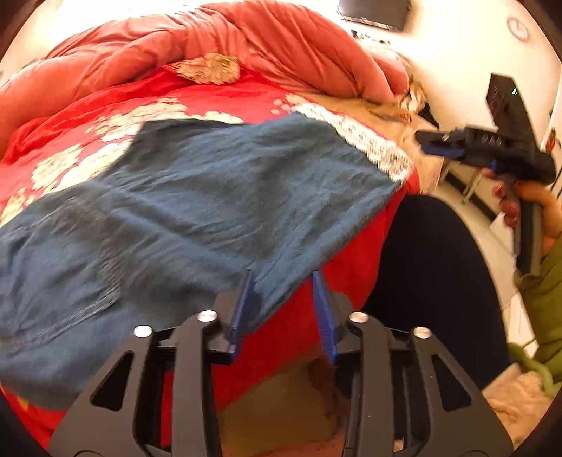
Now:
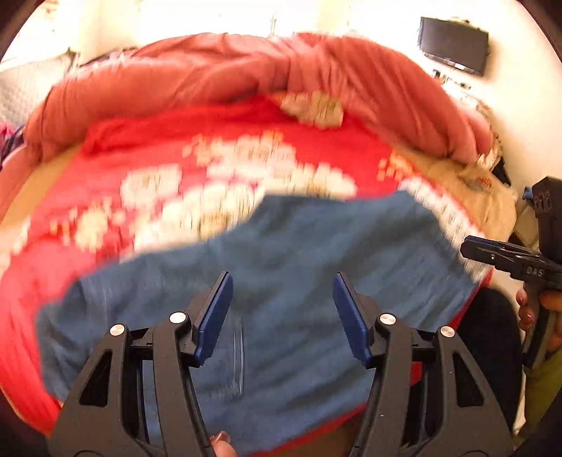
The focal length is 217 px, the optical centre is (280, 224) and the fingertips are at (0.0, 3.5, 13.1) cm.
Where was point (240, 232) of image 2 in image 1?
[116, 168]
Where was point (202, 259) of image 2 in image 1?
[77, 195]
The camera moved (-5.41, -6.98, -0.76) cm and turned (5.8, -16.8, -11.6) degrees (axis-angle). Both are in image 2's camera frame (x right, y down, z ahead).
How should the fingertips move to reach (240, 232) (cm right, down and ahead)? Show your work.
Same point in image 1: (116, 168)
Lens distortion: too large to triangulate
Estimated depth ≈ 21.4 cm
Right of the camera = (x - centre x) * depth / focal length = (240 - 280) * 21.4 / 217 = -3.9 cm
Down from the camera = (y - centre y) * depth / focal length = (232 - 224) * 21.4 / 217 = 0.8 cm
From the fingertips = (right, down, depth) - fingertips = (-3.9, 0.8, 21.4) - (0.0, 3.5, 13.1) = (-3.9, -2.7, 8.3) cm
Between the fingers? no
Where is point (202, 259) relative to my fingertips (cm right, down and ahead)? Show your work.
Same point in image 1: (77, 195)
Lens distortion: too large to triangulate
Estimated depth ≈ 18.2 cm
Right of the camera ≈ -6.9 cm
Down from the camera ≈ 3.1 cm
From the fingertips = (right, down, depth) - fingertips = (-6.9, 3.1, 18.2) - (0.0, 3.5, 13.1) = (-6.9, -0.4, 5.1) cm
Between the fingers? no
